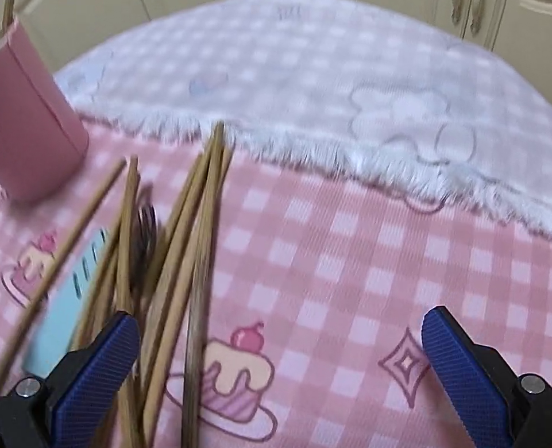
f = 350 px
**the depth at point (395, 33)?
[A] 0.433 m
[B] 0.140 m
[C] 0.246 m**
C

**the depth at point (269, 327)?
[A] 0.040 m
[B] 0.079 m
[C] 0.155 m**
C

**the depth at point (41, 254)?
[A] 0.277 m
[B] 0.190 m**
B

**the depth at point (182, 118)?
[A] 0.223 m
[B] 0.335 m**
A

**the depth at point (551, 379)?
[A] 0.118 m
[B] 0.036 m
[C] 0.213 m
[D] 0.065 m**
A

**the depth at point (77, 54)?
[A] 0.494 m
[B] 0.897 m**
B

